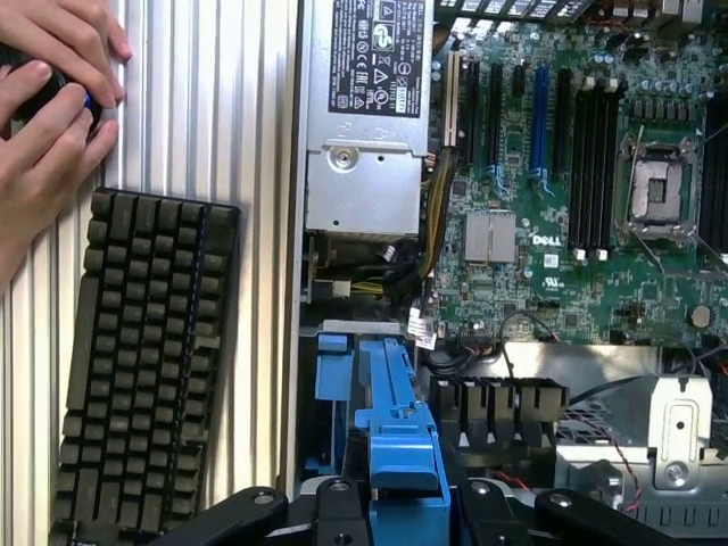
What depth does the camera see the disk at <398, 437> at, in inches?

4.5 in

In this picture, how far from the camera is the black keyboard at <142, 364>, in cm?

38.4 cm

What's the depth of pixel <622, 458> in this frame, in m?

0.307 m

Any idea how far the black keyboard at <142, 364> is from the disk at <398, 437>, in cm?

33.6 cm

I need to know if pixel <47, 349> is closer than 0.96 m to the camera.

yep

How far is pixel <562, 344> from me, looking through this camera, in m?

0.428 m

